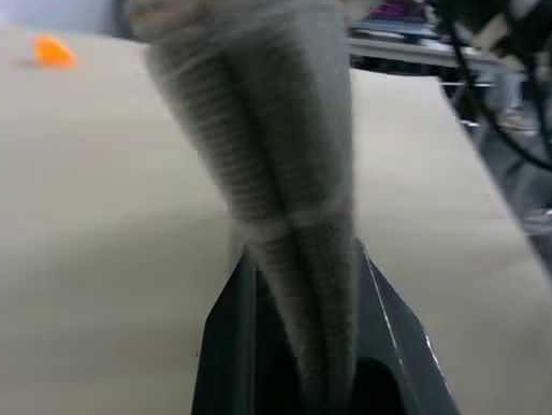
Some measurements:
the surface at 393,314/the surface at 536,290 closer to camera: surface at 393,314
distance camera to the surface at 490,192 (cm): 31.0
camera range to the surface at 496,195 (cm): 31.0
